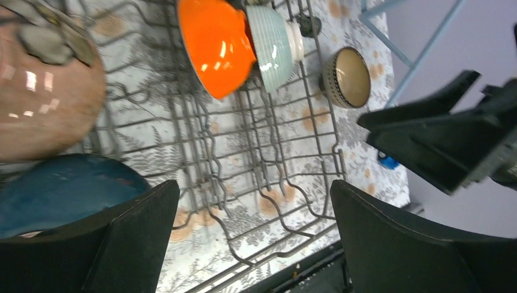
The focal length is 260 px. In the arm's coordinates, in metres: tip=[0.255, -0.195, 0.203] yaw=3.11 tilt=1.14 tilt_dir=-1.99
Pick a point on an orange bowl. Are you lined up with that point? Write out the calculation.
Orange bowl: pixel (212, 22)
Spot straight below the gripper: (150, 182)
Error right in the picture: about 0.022 m
Error up in the picture: about 0.157 m
Picture right, in the arm's axes = (cos(yaw), sin(yaw)) = (cos(3.11), sin(3.11)) = (-1.000, 0.032)
Picture up, in the arm's axes = (-sin(yaw), cos(yaw)) = (-0.032, -1.000)
Move = error right * picture right + error up * picture up = 0.022 * (-1.000, 0.032) + 0.157 * (-0.032, -1.000) = (-0.027, -0.156) m
Target = tip + move = (0.255, -0.195) + (-0.027, -0.156) = (0.228, -0.351) m
Distance to move = sqrt((-0.027)^2 + (-0.156)^2) = 0.158 m
Lined up (within 0.02 m)? 0.158 >= 0.02, so no
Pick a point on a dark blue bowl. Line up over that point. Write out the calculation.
Dark blue bowl: pixel (74, 185)
Spot straight below the gripper: (150, 182)
Error right in the picture: about -0.078 m
Error up in the picture: about -0.002 m
Picture right, in the arm's axes = (cos(yaw), sin(yaw)) = (cos(3.11), sin(3.11)) = (-1.000, 0.032)
Picture up, in the arm's axes = (-sin(yaw), cos(yaw)) = (-0.032, -1.000)
Move = error right * picture right + error up * picture up = -0.078 * (-1.000, 0.032) + (-0.002) * (-0.032, -1.000) = (0.078, 0.000) m
Target = tip + move = (0.255, -0.195) + (0.078, 0.000) = (0.333, -0.195) m
Distance to move = sqrt(0.078^2 + 0.000^2) = 0.078 m
Already lined up (within 0.02 m)? 0.078 >= 0.02, so no
